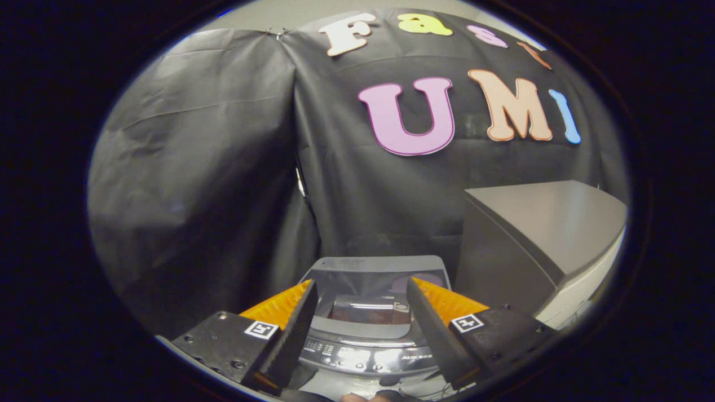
Is the point at [212, 169] out past 10 centimetres from the camera?

Yes

Which one is closer up, the point at [283, 263] or the point at [257, 135]?

The point at [257, 135].

The point at [332, 197] or the point at [436, 305]: which one is farther away from the camera?

My answer is the point at [332, 197].

In this picture, how far from the camera is the point at [356, 162]? Use cm.

About 34.7 centimetres from the camera.

Estimate the distance from the camera to the point at [322, 101]. Use cm.

I'd estimate 31.8 centimetres.

Measure the point at [332, 197] to the point at [212, 169], straight line. Use cm.

Best guess: 24.8 centimetres.

Not the pixel distance, the real one: how far is the point at [257, 135] from the point at [322, 101]? Use cm.

Approximately 14.8 centimetres.

